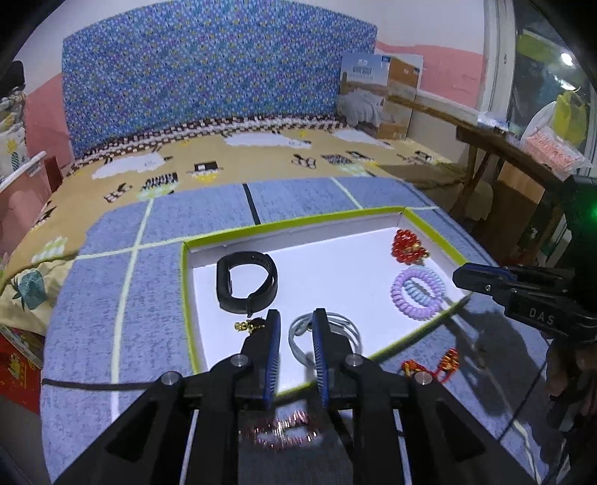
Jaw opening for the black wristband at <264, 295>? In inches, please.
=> 2.0 inches
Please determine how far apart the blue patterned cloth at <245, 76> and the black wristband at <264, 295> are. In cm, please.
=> 130.3 centimeters
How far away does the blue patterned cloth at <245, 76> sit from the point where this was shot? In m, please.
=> 0.954 meters
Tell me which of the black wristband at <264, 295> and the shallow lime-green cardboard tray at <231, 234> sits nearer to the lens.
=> the black wristband
